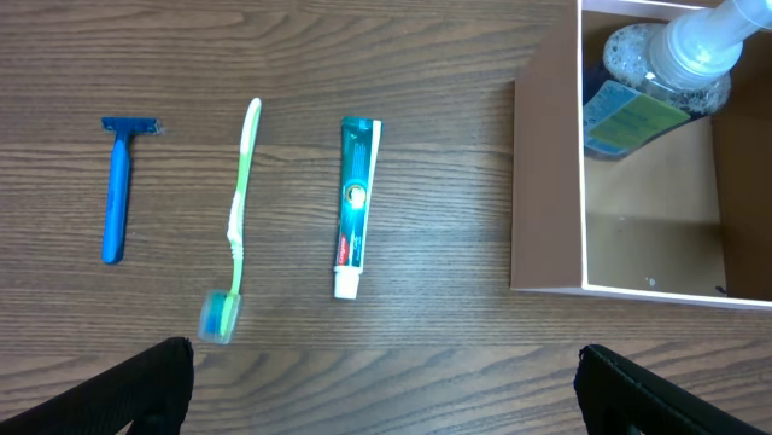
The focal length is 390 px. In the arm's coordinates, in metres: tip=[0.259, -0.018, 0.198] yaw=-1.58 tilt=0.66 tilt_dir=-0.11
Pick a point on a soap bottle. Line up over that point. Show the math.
Soap bottle: pixel (658, 85)
Going straight down, the gripper lands at: (363, 318)
Offset right in the image: about 0.172 m
Offset up in the image: about 0.143 m
Image right, in the arm's axes = (cos(yaw), sin(yaw)) = (cos(-1.58), sin(-1.58)) = (-0.009, -1.000)
Image up, in the arm's axes = (-sin(yaw), cos(yaw)) = (1.000, -0.009)
Move = offset right * image right + offset up * image up = 0.172 * (-0.009, -1.000) + 0.143 * (1.000, -0.009) = (0.141, -0.173) m
New position = tip + move = (0.259, -0.018) + (0.141, -0.173) = (0.400, -0.191) m
Length of the move = sqrt(0.141^2 + (-0.173)^2) = 0.223 m
Lined up to begin with (within 0.02 m)? 0.223 >= 0.02, so no
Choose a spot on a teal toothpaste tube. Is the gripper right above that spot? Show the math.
Teal toothpaste tube: pixel (360, 128)
Going straight down, the gripper lands at: (363, 318)
Offset right in the image: about -0.006 m
Offset up in the image: about 0.149 m
Image right, in the arm's axes = (cos(yaw), sin(yaw)) = (cos(-1.58), sin(-1.58)) = (-0.009, -1.000)
Image up, in the arm's axes = (-sin(yaw), cos(yaw)) = (1.000, -0.009)
Move = offset right * image right + offset up * image up = -0.006 * (-0.009, -1.000) + 0.149 * (1.000, -0.009) = (0.149, 0.005) m
New position = tip + move = (0.259, -0.018) + (0.149, 0.005) = (0.408, -0.013) m
Length of the move = sqrt(0.149^2 + 0.005^2) = 0.149 m
Lined up (within 0.02 m)? 0.149 >= 0.02, so no
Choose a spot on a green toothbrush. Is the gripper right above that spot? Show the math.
Green toothbrush: pixel (221, 308)
Going straight down, the gripper lands at: (363, 318)
Offset right in the image: about -0.102 m
Offset up in the image: about 0.006 m
Image right, in the arm's axes = (cos(yaw), sin(yaw)) = (cos(-1.58), sin(-1.58)) = (-0.009, -1.000)
Image up, in the arm's axes = (-sin(yaw), cos(yaw)) = (1.000, -0.009)
Move = offset right * image right + offset up * image up = -0.102 * (-0.009, -1.000) + 0.006 * (1.000, -0.009) = (0.007, 0.102) m
New position = tip + move = (0.259, -0.018) + (0.007, 0.102) = (0.266, 0.084) m
Length of the move = sqrt(0.007^2 + 0.102^2) = 0.102 m
Lined up (within 0.02 m)? 0.102 >= 0.02, so no
